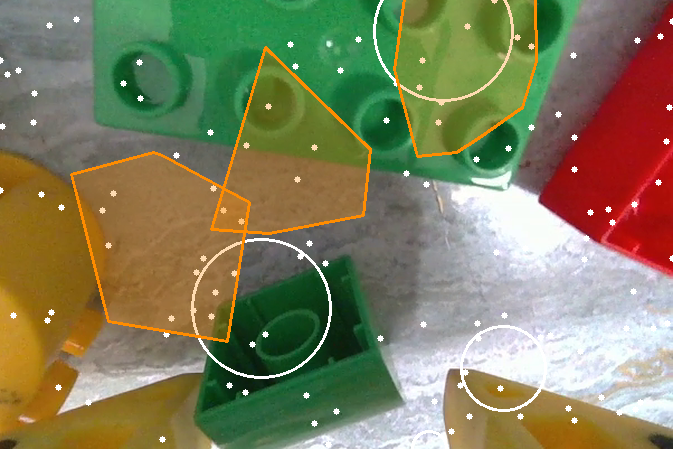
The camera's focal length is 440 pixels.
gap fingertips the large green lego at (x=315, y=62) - 2.6 in
